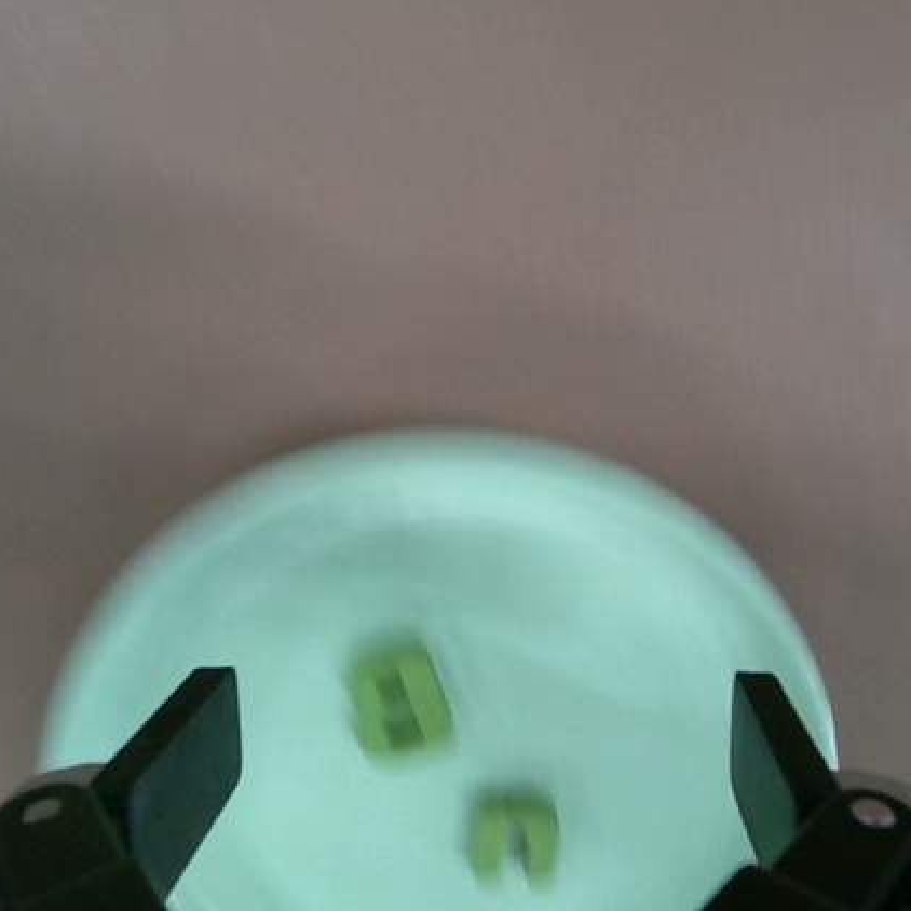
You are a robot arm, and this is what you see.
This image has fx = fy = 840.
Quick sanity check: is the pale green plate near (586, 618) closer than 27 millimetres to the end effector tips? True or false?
false
